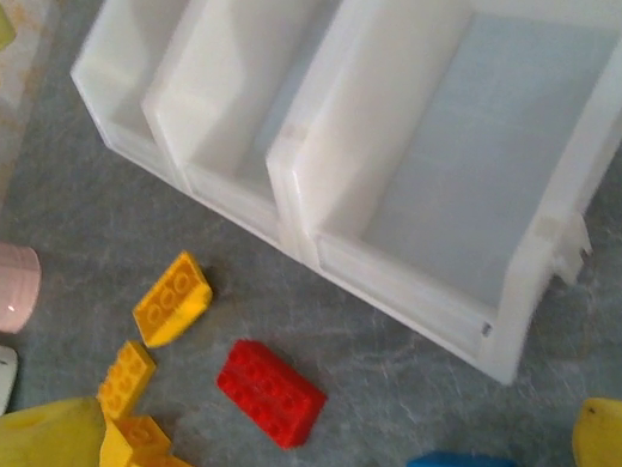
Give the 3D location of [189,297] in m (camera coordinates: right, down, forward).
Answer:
(-0.080, 0.042, 0.312)

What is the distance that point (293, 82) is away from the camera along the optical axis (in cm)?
33.5

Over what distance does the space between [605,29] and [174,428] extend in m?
0.346

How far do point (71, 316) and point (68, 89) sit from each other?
273 mm

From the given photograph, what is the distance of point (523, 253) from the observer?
14.5 centimetres

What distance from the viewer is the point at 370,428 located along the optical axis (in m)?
0.242

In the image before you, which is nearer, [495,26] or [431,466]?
[431,466]

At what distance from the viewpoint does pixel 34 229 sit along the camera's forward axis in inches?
20.15

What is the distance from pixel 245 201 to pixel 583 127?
180mm

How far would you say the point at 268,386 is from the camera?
0.853 feet

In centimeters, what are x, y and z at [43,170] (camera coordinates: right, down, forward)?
(-29.5, -6.9, 53.3)

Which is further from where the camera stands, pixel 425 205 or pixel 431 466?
pixel 425 205

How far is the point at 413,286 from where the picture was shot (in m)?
0.201

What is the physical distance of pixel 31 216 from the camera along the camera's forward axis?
521mm

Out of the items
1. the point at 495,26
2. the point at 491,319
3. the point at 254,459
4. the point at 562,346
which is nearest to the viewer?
the point at 491,319

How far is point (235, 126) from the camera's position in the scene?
0.328 m

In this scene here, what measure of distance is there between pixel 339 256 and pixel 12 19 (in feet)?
2.145
